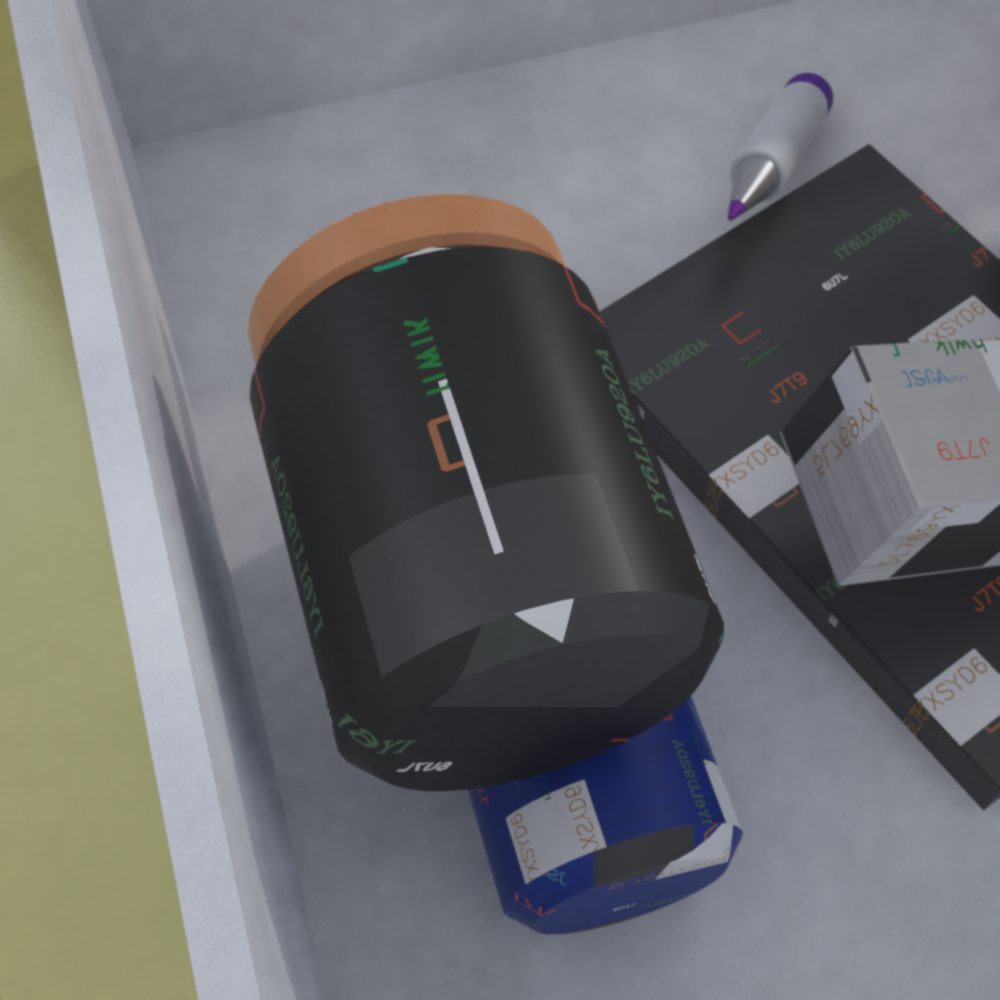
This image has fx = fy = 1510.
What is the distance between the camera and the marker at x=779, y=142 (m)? It's about 0.472 m away.
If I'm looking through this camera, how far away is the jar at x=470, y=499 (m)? It's roughly 0.288 m from the lens.
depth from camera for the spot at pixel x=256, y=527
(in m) Around 0.446 m.
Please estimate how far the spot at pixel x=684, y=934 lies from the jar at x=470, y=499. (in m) About 0.161 m apart.
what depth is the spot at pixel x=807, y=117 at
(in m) Roughly 0.490 m.
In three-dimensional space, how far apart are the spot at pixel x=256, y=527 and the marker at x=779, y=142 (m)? The distance is about 0.201 m.
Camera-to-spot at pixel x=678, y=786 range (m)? The spot at pixel x=678, y=786 sits about 0.349 m away.
